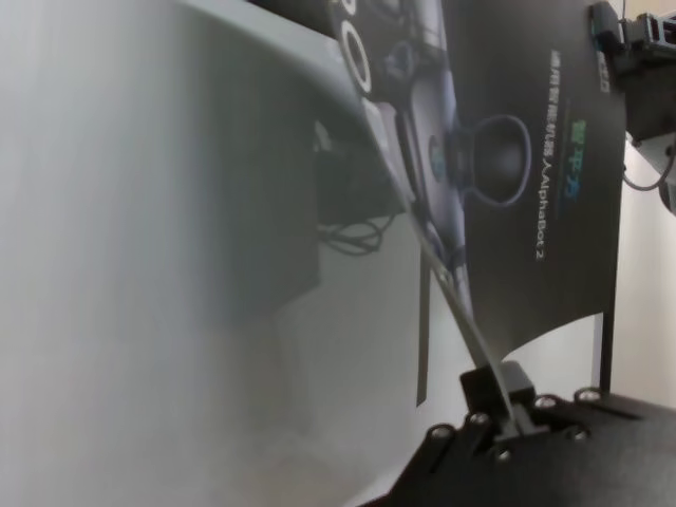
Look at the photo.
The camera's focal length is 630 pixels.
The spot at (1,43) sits 0.260m from the camera.
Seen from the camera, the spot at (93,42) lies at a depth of 0.291m.
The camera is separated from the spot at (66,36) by 0.281m.
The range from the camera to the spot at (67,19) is 0.281m.
